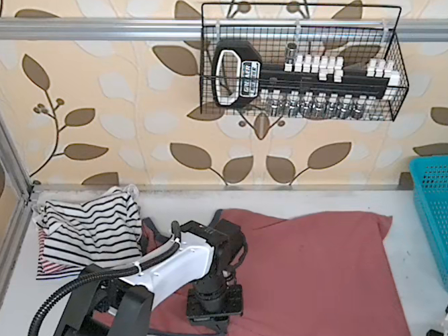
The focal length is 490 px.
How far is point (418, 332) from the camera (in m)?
0.977
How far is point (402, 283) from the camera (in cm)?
105.5
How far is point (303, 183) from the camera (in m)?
1.261
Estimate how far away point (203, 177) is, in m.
1.245
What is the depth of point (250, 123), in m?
1.120
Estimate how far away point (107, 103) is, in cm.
107.7
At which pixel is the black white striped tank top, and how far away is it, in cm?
(82, 235), 105.0 cm
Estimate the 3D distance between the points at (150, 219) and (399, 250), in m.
0.570
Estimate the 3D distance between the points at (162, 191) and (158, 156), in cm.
8.8
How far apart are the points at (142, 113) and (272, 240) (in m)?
0.409
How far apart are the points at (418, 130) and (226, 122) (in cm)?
44.0
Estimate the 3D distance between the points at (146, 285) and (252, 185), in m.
0.722
